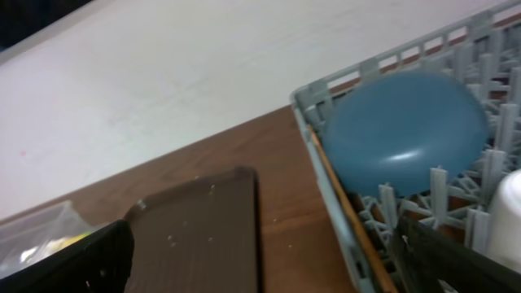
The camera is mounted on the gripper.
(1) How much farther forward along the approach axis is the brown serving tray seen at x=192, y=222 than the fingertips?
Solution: 12.0in from the fingertips.
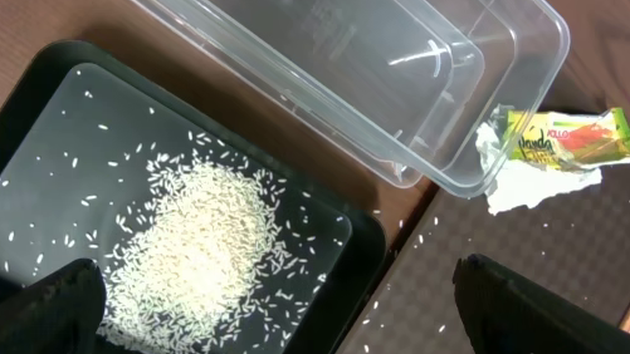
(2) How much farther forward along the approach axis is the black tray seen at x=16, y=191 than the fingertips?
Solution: 6.2in from the fingertips.
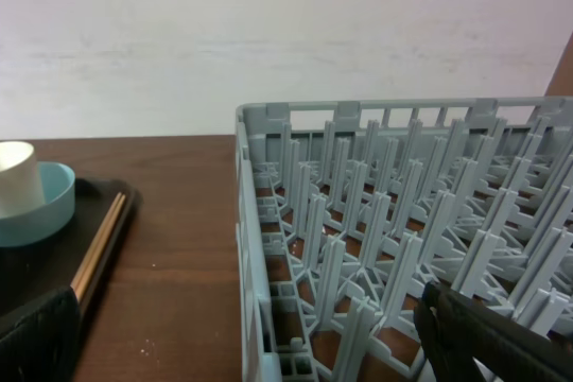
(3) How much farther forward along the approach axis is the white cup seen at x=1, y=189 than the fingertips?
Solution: 8.9in from the fingertips.
